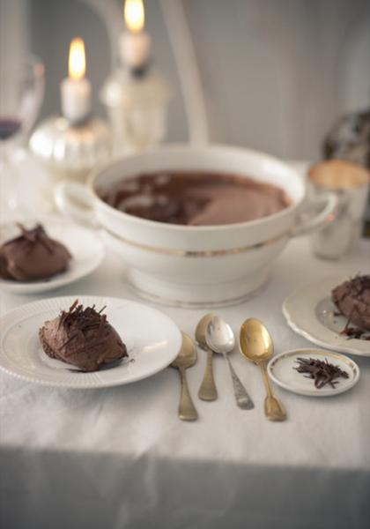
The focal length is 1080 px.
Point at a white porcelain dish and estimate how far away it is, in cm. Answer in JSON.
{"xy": [196, 246], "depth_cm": 118.6}
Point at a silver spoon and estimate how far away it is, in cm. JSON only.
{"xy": [225, 346], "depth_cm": 112.7}
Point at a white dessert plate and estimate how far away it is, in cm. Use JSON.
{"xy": [300, 379], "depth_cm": 106.8}
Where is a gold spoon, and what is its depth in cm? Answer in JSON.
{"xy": [260, 355], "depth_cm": 111.4}
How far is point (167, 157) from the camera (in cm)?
140.7
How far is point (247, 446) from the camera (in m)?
0.996
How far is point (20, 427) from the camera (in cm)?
101.9
